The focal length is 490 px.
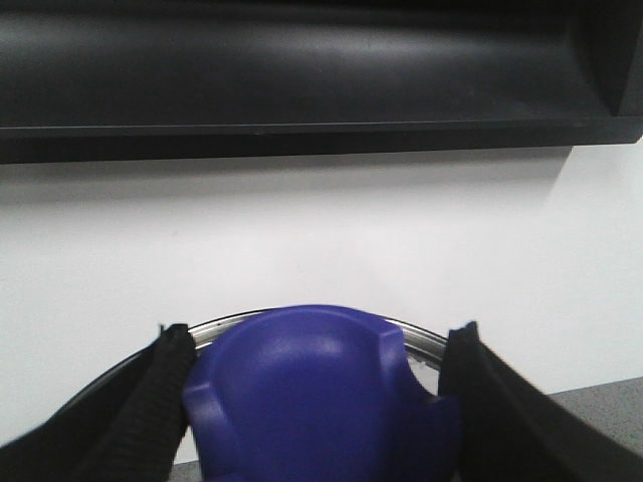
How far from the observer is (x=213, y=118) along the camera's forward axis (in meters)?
0.315

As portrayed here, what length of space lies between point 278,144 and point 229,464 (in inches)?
9.94

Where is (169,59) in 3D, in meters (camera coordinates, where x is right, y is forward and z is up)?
(-0.097, 0.316, 0.102)

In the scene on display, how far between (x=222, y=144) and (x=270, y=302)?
0.172 metres

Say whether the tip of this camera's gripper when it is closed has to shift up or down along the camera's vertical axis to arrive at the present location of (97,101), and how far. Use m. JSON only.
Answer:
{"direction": "up", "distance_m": 0.104}

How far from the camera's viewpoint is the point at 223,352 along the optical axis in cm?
10.7

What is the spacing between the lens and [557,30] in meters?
0.401

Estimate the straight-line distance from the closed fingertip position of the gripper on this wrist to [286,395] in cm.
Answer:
1.2

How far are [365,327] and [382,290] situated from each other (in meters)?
0.353

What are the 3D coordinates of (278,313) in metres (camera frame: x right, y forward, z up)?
(-0.010, 0.118, -0.022)

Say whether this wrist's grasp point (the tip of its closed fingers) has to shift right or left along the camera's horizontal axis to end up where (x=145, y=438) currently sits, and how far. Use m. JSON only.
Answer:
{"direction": "left", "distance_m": 0.028}

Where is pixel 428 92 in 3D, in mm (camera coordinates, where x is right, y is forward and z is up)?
(78, 362, 94)

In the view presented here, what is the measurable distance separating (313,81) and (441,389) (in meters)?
0.266

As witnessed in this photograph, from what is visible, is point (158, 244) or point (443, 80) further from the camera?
point (158, 244)

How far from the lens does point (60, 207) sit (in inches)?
14.35

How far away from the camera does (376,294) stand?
1.521ft

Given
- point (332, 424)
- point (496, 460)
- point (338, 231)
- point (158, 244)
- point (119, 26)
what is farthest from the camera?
point (338, 231)

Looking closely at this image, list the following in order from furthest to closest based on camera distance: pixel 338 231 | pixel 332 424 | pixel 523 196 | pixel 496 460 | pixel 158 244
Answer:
pixel 523 196 → pixel 338 231 → pixel 158 244 → pixel 332 424 → pixel 496 460

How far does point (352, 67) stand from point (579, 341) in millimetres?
410

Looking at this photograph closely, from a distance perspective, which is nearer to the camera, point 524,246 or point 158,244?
point 158,244

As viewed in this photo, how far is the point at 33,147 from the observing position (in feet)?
0.938

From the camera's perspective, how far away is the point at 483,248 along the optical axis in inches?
18.92

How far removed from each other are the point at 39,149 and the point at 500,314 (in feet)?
1.423

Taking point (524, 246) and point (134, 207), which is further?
point (524, 246)

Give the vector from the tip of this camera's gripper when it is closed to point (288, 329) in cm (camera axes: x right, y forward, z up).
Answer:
(-0.7, 0.0, 0.7)

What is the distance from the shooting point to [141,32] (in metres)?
0.316

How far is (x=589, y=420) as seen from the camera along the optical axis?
0.523m
